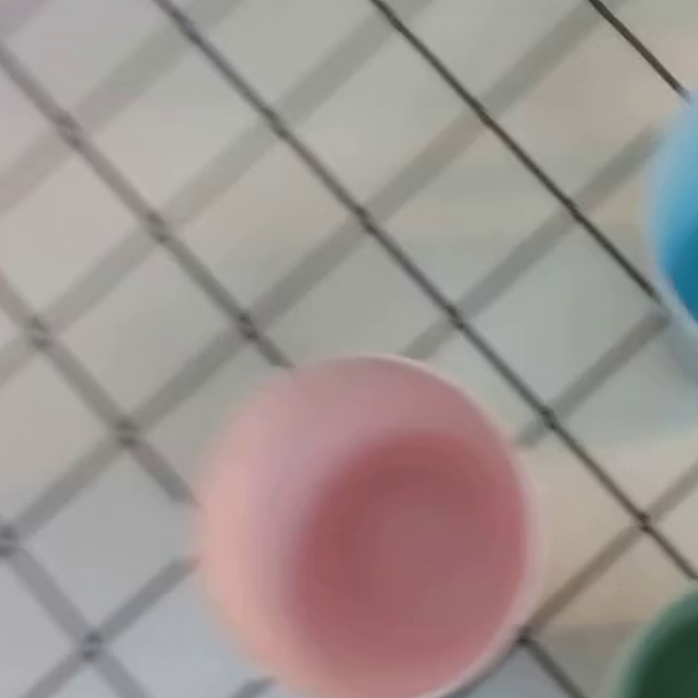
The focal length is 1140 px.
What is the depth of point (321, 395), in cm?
28.3
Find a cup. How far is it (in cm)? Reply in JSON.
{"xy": [368, 535], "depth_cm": 33.3}
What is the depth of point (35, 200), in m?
0.365
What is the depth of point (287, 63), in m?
0.369
